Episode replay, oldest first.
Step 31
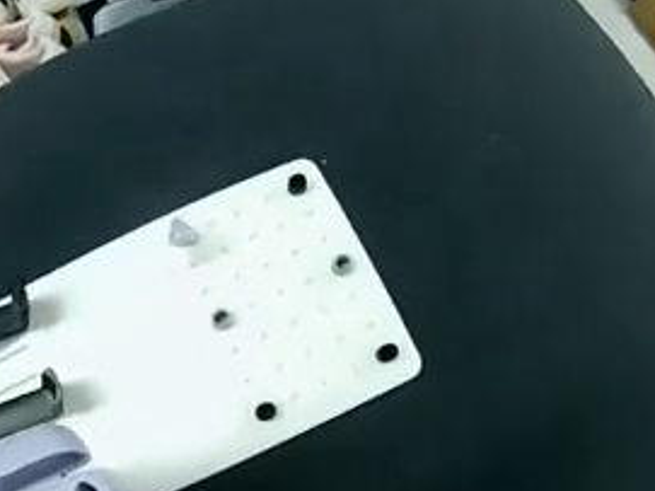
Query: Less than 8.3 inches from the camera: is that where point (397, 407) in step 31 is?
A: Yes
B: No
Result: B
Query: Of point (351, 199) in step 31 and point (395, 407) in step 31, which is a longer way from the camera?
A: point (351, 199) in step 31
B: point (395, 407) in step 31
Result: A
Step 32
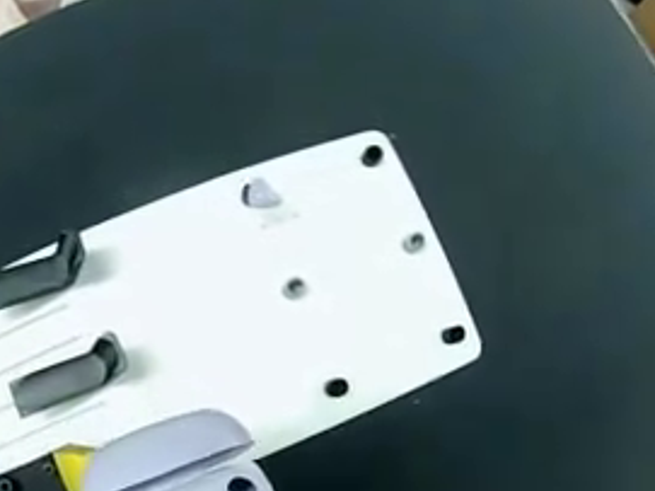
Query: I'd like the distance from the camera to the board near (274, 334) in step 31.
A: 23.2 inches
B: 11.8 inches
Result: B
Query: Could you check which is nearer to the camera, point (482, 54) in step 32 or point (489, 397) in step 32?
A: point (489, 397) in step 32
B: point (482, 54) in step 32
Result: A
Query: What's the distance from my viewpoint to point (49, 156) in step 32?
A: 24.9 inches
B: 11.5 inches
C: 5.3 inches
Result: B
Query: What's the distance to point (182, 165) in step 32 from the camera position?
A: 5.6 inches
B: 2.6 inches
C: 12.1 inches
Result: C
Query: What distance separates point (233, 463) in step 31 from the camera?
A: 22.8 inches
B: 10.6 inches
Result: B
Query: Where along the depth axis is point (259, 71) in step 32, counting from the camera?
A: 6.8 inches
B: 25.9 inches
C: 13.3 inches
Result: C
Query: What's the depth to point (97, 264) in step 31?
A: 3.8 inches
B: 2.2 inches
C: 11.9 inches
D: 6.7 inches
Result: C
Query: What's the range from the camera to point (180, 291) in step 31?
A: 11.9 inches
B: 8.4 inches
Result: A
